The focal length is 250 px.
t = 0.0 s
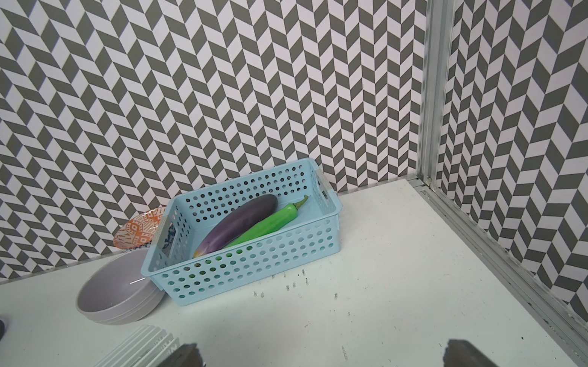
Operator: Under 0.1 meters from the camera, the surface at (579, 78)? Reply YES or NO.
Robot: NO
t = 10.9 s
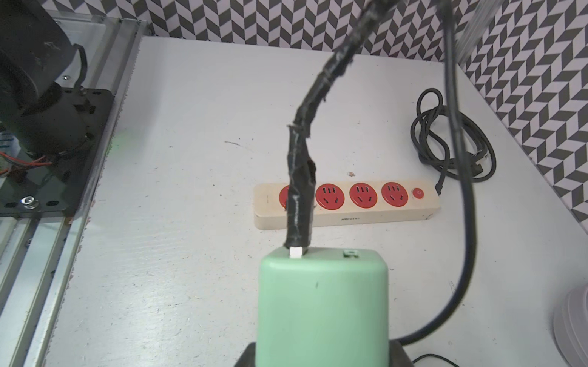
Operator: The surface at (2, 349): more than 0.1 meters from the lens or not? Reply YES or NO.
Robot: YES
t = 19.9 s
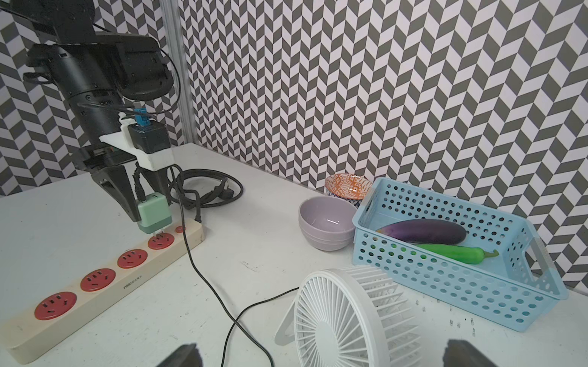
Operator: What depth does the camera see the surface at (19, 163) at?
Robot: Looks like 0.578 meters.
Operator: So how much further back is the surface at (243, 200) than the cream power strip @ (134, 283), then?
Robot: 0.226 meters farther.
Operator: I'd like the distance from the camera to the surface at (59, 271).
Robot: About 0.368 meters.
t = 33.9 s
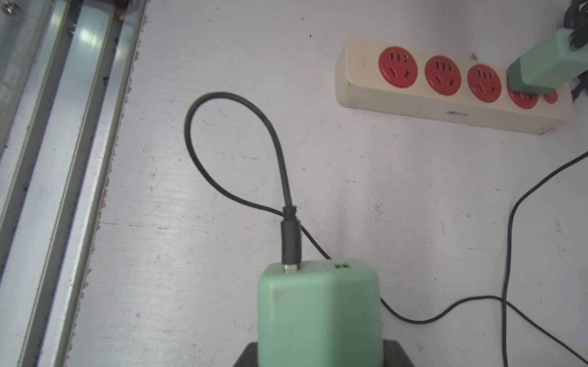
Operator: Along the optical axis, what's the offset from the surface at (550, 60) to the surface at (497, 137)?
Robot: I'd say 0.049 meters.
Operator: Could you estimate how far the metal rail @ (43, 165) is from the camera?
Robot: Approximately 0.178 meters.
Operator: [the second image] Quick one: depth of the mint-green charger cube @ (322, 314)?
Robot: I'd estimate 0.069 meters.
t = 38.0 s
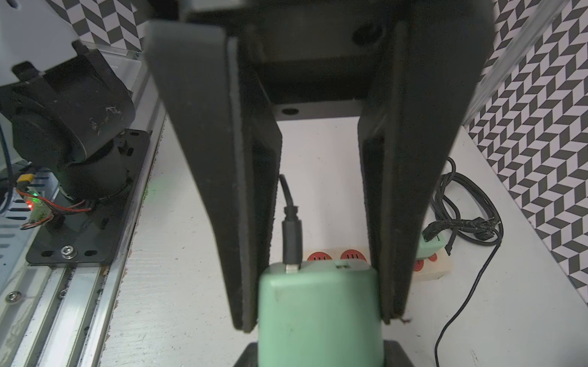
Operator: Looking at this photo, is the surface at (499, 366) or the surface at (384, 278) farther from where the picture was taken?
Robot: It's the surface at (499, 366).
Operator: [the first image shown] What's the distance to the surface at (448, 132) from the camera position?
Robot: Close to 0.515 meters.
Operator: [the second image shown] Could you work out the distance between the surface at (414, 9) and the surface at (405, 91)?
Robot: ~0.197 meters
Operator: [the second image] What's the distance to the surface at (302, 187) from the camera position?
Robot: Looks like 0.082 meters.
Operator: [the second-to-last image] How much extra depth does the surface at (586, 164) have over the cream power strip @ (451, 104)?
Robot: Depth difference is 0.051 meters.
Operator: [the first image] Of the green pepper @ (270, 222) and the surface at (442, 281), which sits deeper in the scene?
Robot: The green pepper @ (270, 222), I'd say.
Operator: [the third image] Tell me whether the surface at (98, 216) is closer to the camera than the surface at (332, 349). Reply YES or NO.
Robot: NO
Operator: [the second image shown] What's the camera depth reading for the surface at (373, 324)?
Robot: Looks like 0.068 meters.
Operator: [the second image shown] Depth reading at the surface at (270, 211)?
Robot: Its depth is about 0.292 meters.
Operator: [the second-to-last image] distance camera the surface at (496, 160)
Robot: Its depth is about 0.262 meters.
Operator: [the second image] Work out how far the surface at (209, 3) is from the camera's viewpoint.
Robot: Its depth is about 0.531 meters.
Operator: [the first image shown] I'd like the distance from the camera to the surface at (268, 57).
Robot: About 0.458 meters.
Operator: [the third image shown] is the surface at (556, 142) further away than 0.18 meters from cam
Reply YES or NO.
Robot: YES
